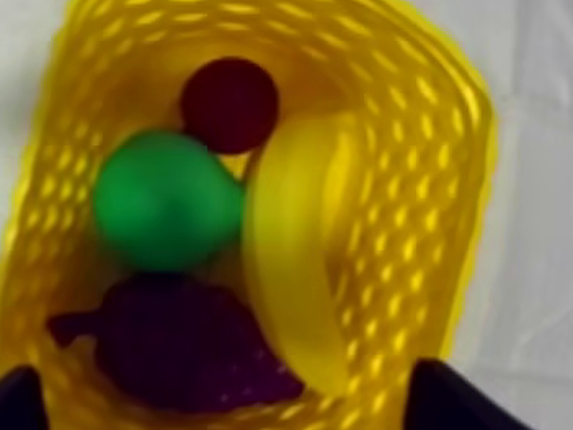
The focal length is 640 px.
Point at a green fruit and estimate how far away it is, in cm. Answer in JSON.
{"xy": [167, 193], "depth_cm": 26.2}
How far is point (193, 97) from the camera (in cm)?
28.1
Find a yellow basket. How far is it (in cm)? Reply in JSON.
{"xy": [190, 4], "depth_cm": 25.6}
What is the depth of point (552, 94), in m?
0.352
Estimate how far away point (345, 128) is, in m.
0.318
